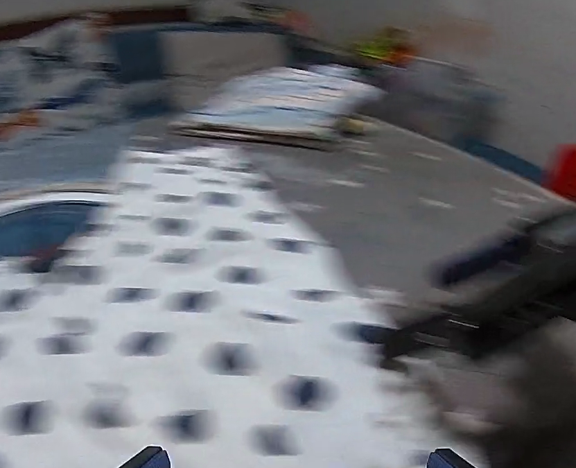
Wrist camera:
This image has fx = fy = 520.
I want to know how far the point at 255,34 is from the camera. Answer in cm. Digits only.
234.4
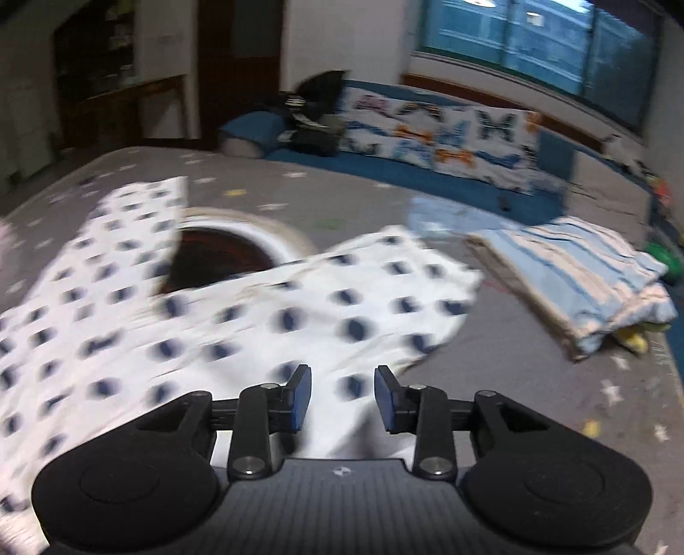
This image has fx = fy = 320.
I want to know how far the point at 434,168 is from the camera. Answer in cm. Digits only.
148.9
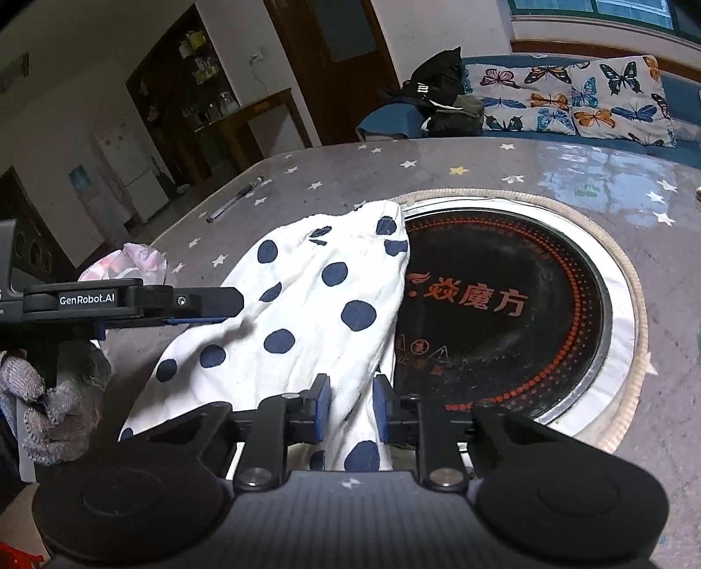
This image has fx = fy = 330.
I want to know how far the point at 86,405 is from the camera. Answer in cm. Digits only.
14.9
